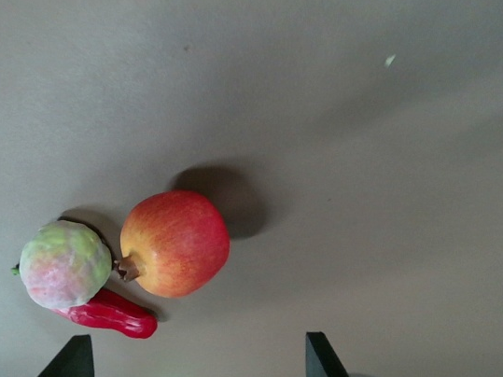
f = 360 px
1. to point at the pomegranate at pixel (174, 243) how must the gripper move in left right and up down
0.8 inches to the left; 1.1 inches up
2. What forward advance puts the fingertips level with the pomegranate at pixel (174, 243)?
~3.0 inches
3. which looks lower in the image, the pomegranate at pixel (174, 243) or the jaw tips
the jaw tips
